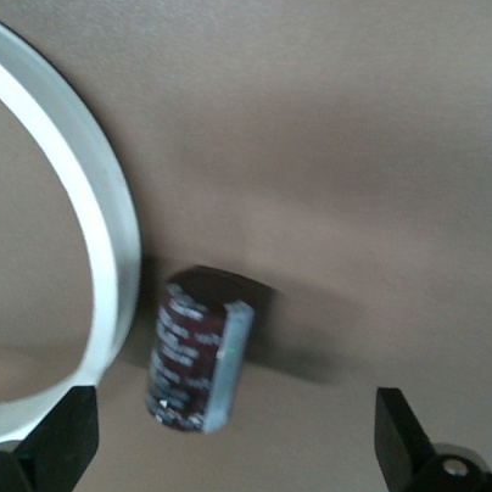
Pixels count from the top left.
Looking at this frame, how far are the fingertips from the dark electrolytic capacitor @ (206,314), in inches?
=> 1.9 inches.
